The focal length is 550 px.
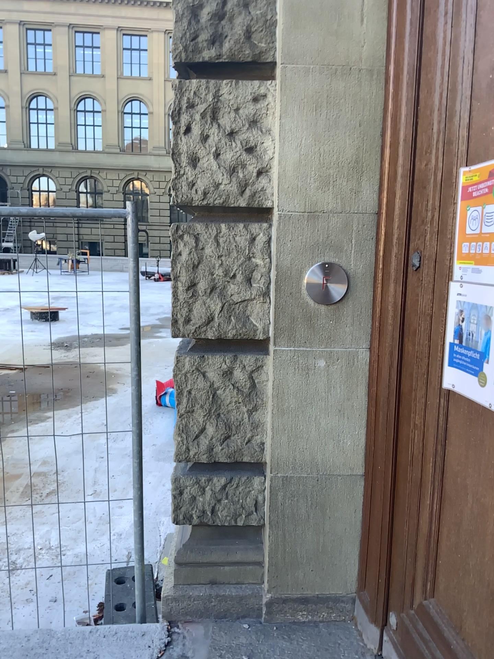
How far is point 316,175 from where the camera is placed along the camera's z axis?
1.98 metres

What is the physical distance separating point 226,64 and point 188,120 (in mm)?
255

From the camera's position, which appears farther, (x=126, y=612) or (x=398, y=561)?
(x=126, y=612)

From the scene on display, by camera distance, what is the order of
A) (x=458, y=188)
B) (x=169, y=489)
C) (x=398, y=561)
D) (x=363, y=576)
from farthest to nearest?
(x=169, y=489) > (x=363, y=576) > (x=398, y=561) > (x=458, y=188)

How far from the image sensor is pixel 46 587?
2.79m

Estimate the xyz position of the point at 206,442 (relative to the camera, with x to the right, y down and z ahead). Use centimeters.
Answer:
(-16, 48, 219)

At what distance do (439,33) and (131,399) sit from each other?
171 cm

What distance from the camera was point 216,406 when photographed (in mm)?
2170

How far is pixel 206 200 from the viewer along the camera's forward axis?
2047mm

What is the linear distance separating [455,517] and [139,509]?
1411 millimetres

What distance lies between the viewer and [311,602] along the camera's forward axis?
7.31 feet

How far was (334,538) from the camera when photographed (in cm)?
219

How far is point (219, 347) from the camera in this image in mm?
2178

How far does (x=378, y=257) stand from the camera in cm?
202

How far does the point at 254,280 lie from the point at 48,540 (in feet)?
7.40

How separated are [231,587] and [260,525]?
27 cm

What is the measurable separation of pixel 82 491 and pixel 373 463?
1584 millimetres

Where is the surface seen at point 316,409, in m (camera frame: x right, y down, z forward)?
(0.27, 0.34, 2.11)

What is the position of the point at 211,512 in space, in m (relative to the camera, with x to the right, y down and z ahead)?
(-0.14, 0.78, 2.25)

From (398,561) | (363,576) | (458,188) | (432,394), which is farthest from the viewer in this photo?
(363,576)

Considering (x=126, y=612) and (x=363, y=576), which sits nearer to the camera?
(x=363, y=576)

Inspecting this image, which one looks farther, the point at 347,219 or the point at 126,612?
the point at 126,612

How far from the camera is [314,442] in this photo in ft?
6.98
